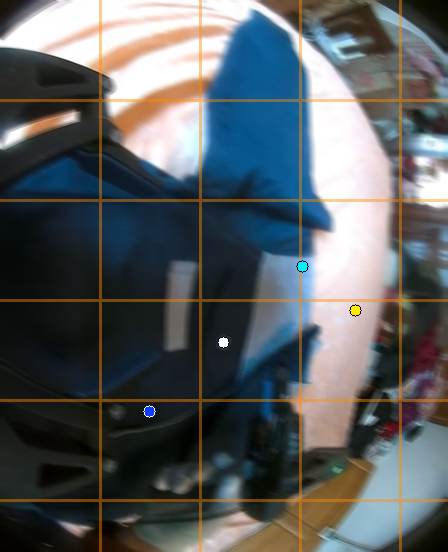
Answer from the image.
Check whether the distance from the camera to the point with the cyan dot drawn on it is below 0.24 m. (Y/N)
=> N.
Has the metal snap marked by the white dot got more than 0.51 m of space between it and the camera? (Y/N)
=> N.
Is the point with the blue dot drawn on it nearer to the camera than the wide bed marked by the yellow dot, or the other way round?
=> The point with the blue dot drawn on it.
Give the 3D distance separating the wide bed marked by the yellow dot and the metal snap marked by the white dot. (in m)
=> 0.655 m.
